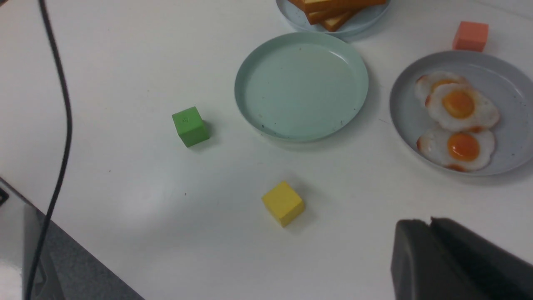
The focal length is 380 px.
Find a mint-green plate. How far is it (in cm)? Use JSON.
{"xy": [302, 79], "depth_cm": 55.0}
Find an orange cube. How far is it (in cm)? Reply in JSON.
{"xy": [472, 31], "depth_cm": 51.5}
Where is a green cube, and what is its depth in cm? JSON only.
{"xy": [193, 133], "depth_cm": 50.7}
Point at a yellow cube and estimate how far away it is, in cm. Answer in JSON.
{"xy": [282, 200], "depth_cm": 43.6}
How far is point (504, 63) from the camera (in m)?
0.504
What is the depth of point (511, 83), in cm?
50.5
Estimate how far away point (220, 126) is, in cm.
53.8
